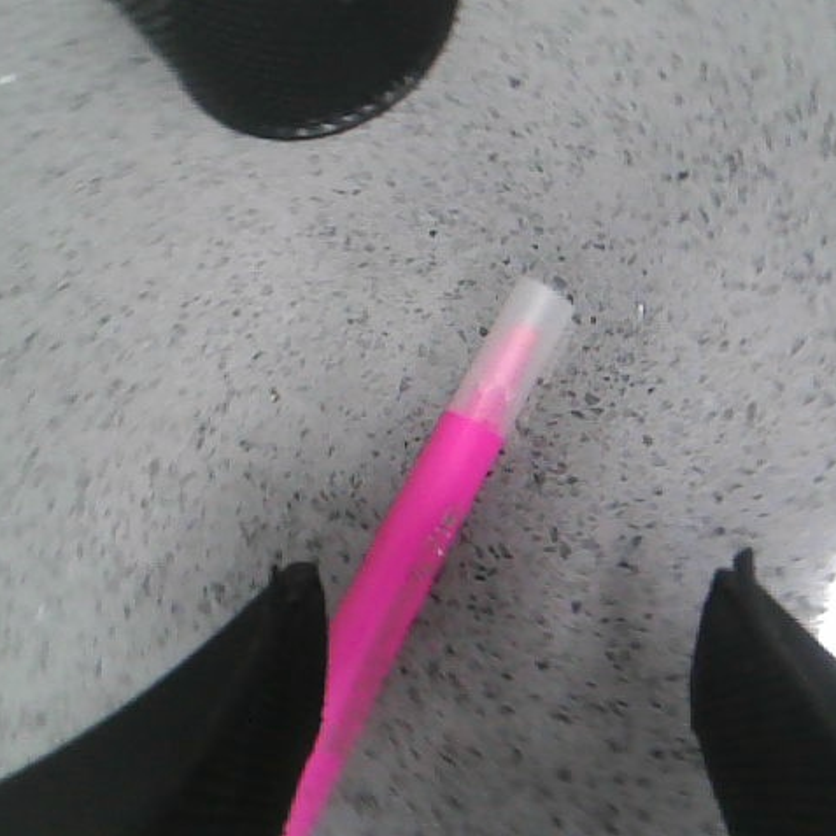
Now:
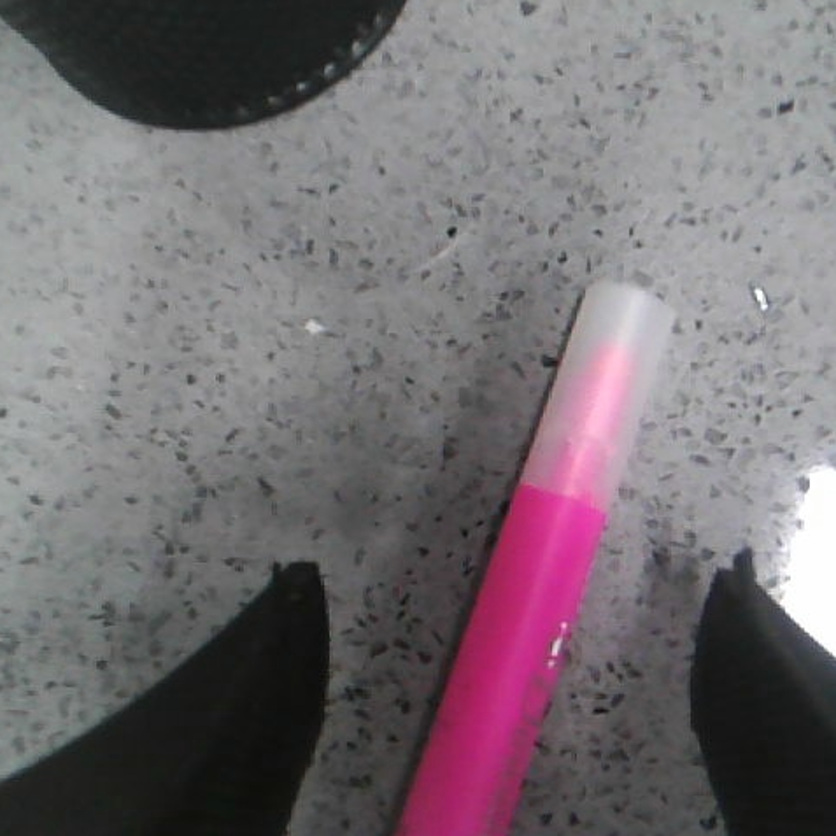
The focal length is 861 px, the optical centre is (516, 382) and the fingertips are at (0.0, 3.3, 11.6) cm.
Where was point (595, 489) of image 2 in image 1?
[494, 419]
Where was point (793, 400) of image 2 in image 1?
[650, 381]
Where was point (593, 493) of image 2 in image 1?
[492, 421]
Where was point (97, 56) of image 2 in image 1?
[209, 81]
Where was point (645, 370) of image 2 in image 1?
[545, 344]
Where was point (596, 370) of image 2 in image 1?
[508, 338]
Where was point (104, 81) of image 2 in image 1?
[214, 96]
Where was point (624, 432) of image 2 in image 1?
[523, 384]
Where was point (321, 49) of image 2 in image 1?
[363, 94]
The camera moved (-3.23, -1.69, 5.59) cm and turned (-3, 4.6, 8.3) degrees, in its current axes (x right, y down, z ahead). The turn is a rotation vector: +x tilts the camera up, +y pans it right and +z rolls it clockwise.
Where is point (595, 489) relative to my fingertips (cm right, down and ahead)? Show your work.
In image 1: (494, 419)
Lens distortion: small
Corrected for the turn = (494, 419) rotated by (3, -4.6, -8.3) degrees = (427, 382)
Shift in x = 427 - 595 = -168 px
Pixels from centre = 427 - 516 = -89 px
Depth = (focal length · move right - pixels from centre · move ahead) / shift = (861 · (-3.23) - (-89) · 5.59) / (-168) = (-2781.03 - (-497.51)) / (-168) = -2283.52 / (-168) = 13.6 cm
Right of the camera = (x - centre x) · depth / focal length = (595 - 516) · 13.6 / 861 = 1.2 cm
Down from the camera = (y - centre y) · depth / focal length = (489 - 382) · 13.6 / 861 = 1.7 cm
Offset = (right, down, depth) - fingertips = (1.2, 1.7, 13.6) - (0.0, 3.3, 11.6) = (1.2, -1.6, 2.0) cm
Is that point where the fingertips would close? no
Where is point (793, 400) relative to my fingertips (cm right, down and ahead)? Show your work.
In image 1: (650, 381)
Lens distortion: small
Corrected for the turn = (650, 381) rotated by (3, -4.6, -8.3) degrees = (576, 322)
Shift in x = 576 - 793 = -217 px
Pixels from centre = 576 - 516 = 60 px
Depth = (focal length · move right - pixels from centre · move ahead) / shift = (861 · (-3.23) - 60 · 5.59) / (-217) = (-2781.03 - 335.4) / (-217) = -3116.43 / (-217) = 14.4 cm
Right of the camera = (x - centre x) · depth / focal length = (793 - 516) · 14.4 / 861 = 4.6 cm
Down from the camera = (y - centre y) · depth / focal length = (400 - 382) · 14.4 / 861 = 0.3 cm
Offset = (right, down, depth) - fingertips = (4.6, 0.3, 14.4) - (0.0, 3.3, 11.6) = (4.6, -3.0, 2.8) cm
Is that point where the fingertips would close? no
